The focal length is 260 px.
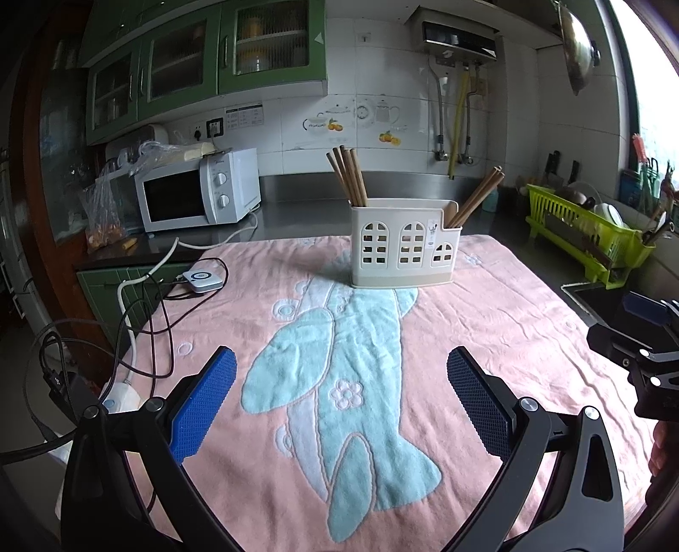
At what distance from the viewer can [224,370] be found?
0.10 meters

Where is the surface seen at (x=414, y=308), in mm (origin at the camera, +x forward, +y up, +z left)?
(401, -53, -114)

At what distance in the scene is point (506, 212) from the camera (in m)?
0.99

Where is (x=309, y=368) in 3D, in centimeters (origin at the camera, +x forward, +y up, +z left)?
(30.1, -11.3, 4.0)

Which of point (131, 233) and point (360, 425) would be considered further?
point (131, 233)

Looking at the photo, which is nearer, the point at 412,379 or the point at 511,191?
the point at 412,379

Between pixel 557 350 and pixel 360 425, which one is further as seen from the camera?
pixel 557 350

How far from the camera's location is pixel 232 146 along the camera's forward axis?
101.0cm

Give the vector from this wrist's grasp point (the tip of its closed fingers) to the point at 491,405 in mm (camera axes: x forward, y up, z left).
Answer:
(-66, -6, -47)

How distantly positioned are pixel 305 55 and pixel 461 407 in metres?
0.97

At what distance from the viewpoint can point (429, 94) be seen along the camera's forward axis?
0.93 m

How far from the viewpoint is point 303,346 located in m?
0.33

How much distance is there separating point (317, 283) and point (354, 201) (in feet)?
0.54

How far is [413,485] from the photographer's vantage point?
0.557 feet

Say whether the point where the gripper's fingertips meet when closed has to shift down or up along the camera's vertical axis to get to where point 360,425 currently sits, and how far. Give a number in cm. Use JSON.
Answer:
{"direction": "down", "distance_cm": 11.8}

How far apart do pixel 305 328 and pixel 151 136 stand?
3.625 feet

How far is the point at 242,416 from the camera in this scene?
235mm

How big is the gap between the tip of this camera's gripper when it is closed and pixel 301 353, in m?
0.21

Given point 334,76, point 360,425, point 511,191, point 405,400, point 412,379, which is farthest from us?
point 511,191

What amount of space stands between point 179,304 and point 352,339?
31.9 cm

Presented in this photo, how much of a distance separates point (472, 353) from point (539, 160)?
1.19 metres

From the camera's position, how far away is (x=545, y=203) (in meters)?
0.65

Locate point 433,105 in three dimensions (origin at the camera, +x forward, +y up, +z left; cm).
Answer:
(95.8, 77.2, -41.8)

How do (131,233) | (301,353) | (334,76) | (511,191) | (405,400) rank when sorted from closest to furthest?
(405,400) < (301,353) < (131,233) < (334,76) < (511,191)

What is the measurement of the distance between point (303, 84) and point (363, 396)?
35.60 inches

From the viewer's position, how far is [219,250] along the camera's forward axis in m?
0.62

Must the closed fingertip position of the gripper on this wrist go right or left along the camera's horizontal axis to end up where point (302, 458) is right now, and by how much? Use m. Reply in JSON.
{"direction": "left", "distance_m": 0.037}
